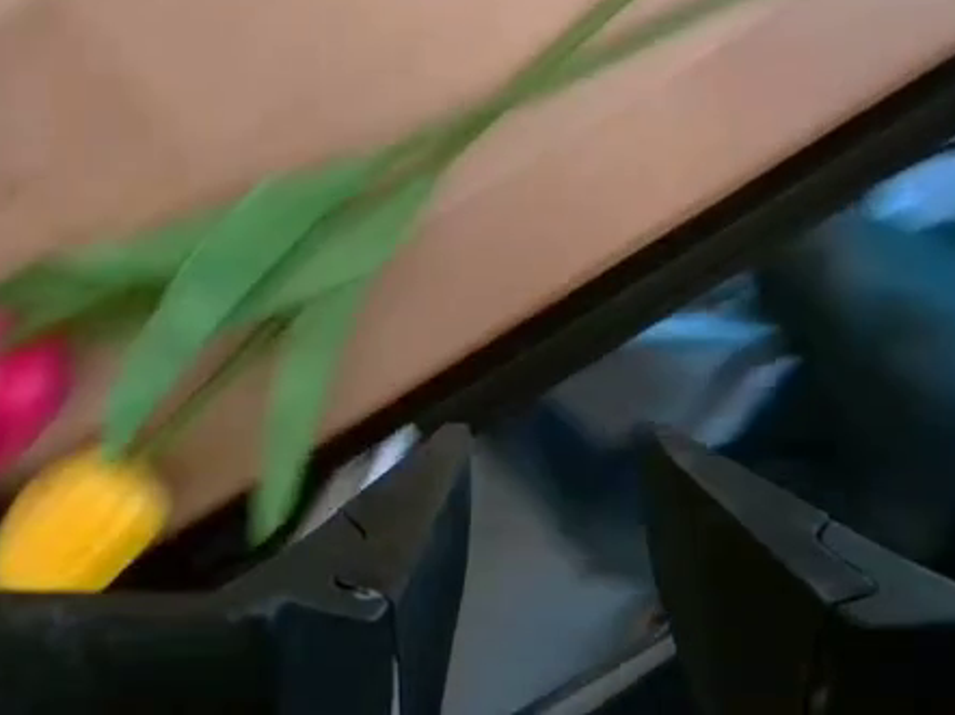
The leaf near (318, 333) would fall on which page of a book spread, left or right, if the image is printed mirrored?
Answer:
Right.
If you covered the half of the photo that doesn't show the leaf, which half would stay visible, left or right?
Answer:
Left.
